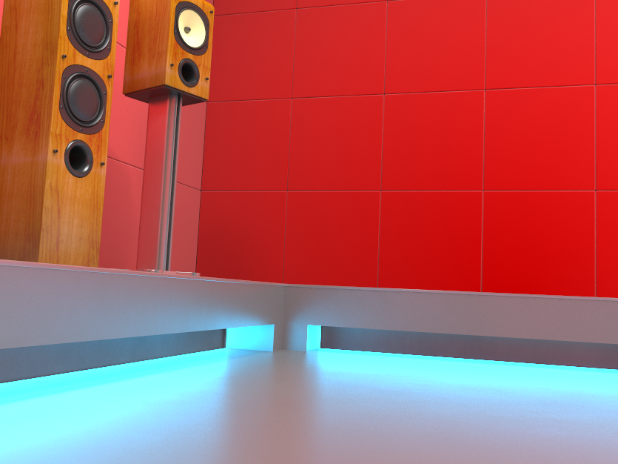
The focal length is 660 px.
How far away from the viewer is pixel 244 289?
217 cm

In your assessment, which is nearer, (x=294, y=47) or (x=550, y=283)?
(x=550, y=283)

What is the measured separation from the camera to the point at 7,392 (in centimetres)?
129

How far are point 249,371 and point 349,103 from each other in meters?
1.95

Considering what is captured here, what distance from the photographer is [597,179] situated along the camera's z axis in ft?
9.89

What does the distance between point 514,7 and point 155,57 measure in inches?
74.0

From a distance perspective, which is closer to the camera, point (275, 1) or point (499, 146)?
point (499, 146)

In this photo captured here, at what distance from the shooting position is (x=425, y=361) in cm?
234

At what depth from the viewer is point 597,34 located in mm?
3079

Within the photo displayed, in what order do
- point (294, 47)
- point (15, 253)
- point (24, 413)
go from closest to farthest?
point (24, 413)
point (15, 253)
point (294, 47)

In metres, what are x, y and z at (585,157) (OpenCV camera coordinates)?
(1.28, -0.35, 3.04)

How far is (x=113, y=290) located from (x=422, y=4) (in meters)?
2.50

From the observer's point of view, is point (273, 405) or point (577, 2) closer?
point (273, 405)

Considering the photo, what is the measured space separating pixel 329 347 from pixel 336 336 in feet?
0.18

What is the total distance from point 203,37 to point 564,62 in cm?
177

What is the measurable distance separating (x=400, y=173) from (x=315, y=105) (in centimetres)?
59

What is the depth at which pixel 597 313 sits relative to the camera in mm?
2225

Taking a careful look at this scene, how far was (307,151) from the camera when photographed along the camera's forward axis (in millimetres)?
3441

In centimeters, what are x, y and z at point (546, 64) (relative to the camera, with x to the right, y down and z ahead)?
(114, -80, 313)

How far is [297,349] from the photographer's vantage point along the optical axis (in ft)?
8.26

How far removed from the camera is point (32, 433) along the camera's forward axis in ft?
3.14

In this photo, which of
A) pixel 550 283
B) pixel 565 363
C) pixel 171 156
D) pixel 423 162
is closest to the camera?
pixel 171 156

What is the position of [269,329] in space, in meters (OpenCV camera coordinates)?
(-0.15, 0.36, 2.45)
